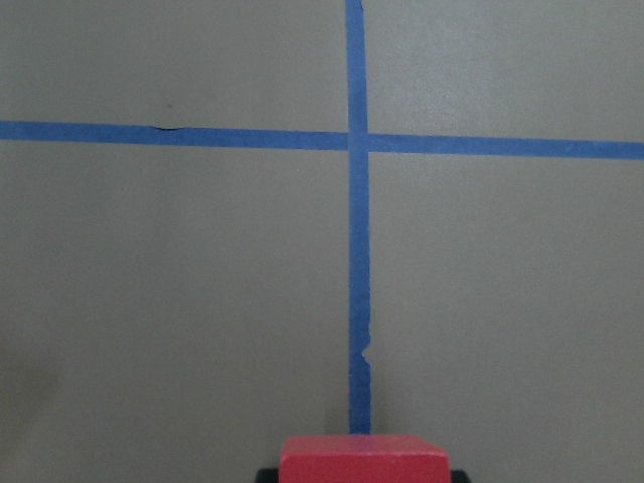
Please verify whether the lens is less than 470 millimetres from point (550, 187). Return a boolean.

True

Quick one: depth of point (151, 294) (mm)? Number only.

213

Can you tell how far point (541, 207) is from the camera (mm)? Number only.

233

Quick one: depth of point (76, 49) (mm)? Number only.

242

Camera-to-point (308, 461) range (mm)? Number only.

135

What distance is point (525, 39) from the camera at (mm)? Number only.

258

